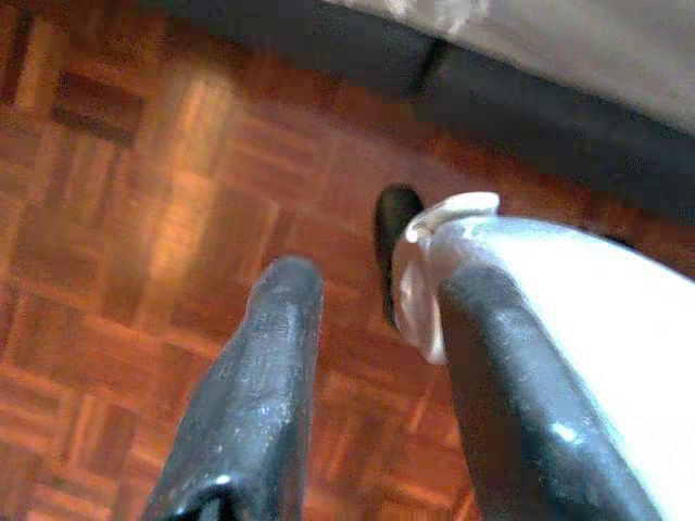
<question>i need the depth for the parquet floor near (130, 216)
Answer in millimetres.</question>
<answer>666 mm</answer>
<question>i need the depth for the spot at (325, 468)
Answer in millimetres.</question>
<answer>715 mm</answer>
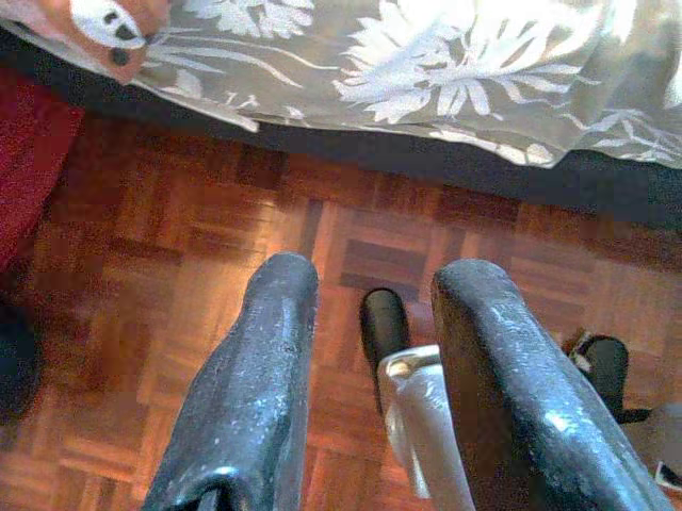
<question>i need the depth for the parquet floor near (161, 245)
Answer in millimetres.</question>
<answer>704 mm</answer>
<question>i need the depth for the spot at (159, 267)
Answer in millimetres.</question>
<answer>702 mm</answer>
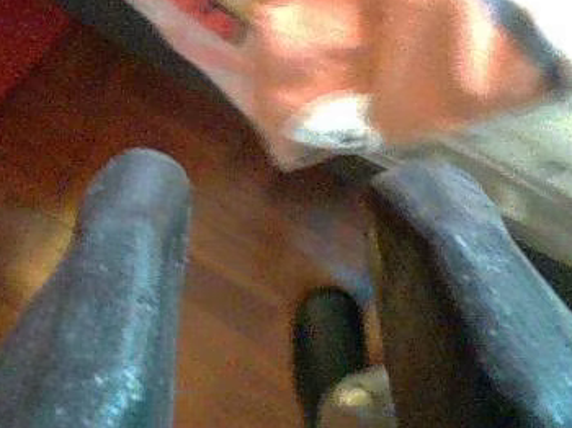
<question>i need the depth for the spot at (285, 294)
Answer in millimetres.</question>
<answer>665 mm</answer>
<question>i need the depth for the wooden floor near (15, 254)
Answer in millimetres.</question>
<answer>669 mm</answer>
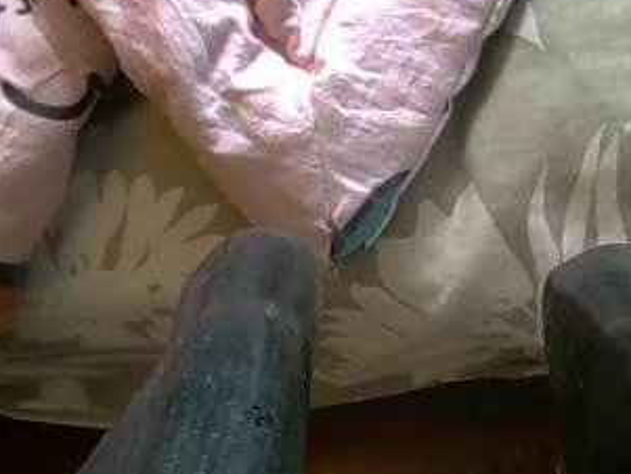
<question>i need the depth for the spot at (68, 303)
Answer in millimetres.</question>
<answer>324 mm</answer>
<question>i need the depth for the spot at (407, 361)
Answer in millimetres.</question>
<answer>334 mm</answer>
